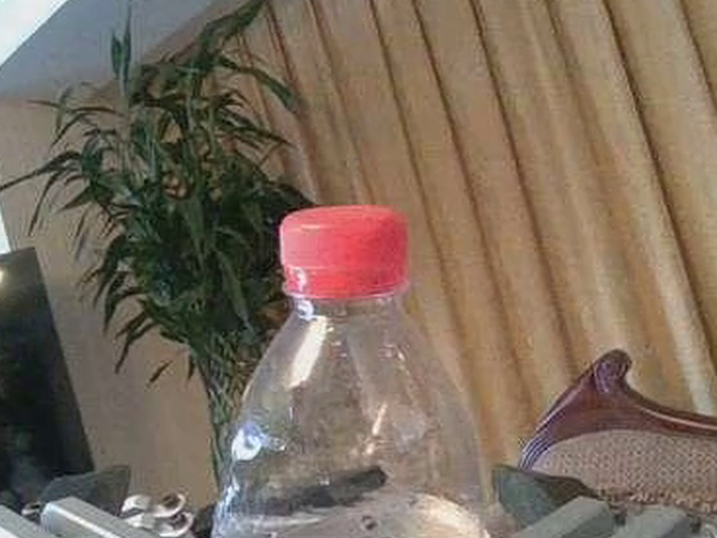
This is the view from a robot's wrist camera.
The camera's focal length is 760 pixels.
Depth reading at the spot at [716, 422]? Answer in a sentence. Seen from the camera, the spot at [716, 422] lies at a depth of 160 centimeters.
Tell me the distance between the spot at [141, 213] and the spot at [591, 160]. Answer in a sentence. From the spot at [141, 213] to the spot at [591, 160] it is 124 centimeters.
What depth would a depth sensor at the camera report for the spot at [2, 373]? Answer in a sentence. The depth at the spot at [2, 373] is 224 centimeters.
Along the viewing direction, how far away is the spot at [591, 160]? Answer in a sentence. The distance from the camera to the spot at [591, 160] is 217 centimeters.
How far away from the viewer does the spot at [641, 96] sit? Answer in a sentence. In camera coordinates, the spot at [641, 96] has a depth of 209 centimeters.
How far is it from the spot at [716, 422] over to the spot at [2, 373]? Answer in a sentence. A straight line from the spot at [716, 422] to the spot at [2, 373] would be 192 centimeters long.
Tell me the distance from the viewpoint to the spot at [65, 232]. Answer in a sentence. From the look of it, the spot at [65, 232] is 276 centimeters from the camera.
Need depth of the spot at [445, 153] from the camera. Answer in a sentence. Along the camera's viewing axis, the spot at [445, 153] is 243 centimeters out.
